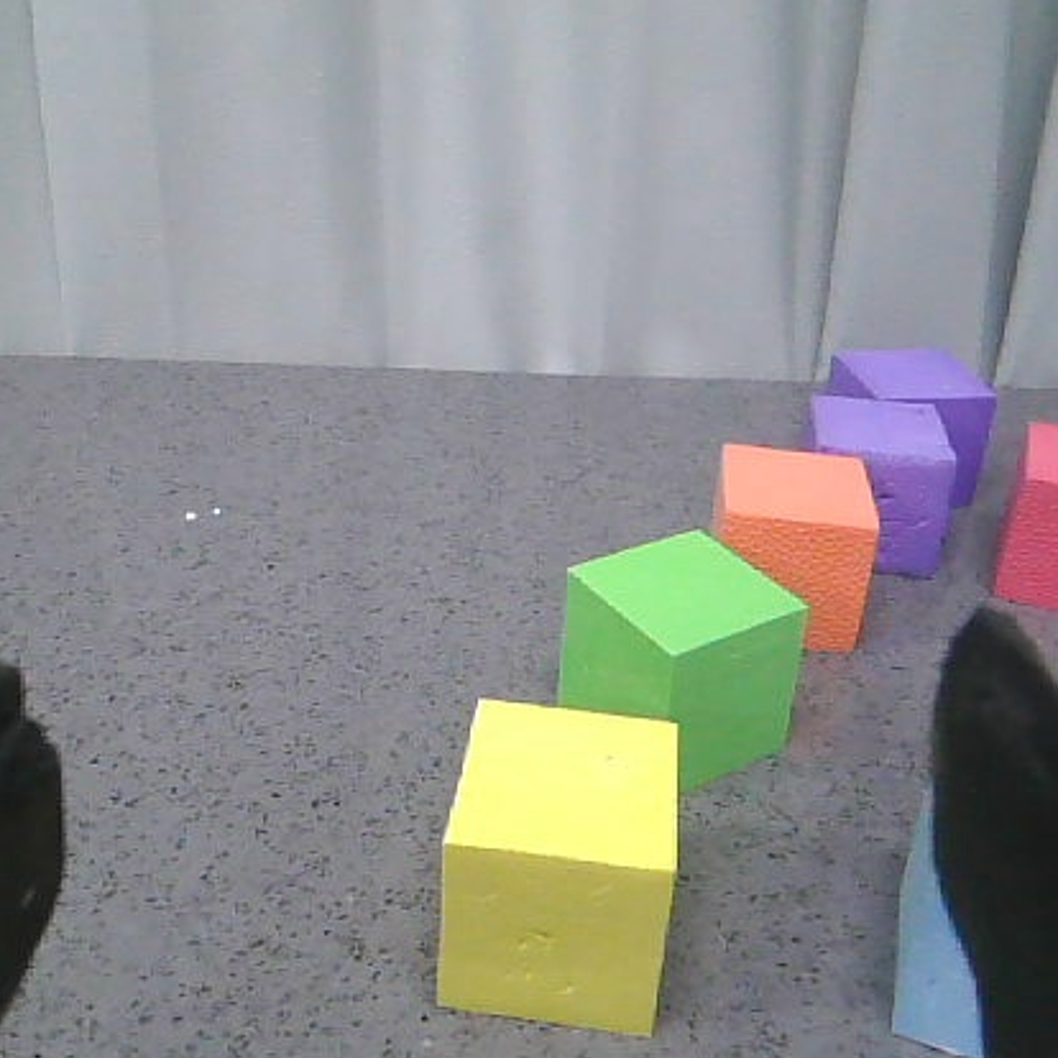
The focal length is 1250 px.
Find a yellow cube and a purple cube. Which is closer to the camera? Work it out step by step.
Yellow cube: pixel (563, 826), depth ≈ 32.9 cm
Purple cube: pixel (903, 374), depth ≈ 61.6 cm
Depths: 32.9 < 61.6
Closer: yellow cube
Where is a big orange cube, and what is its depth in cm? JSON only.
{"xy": [796, 509], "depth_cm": 49.1}
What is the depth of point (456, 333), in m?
0.75
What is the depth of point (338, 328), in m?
0.74
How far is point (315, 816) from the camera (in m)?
0.41
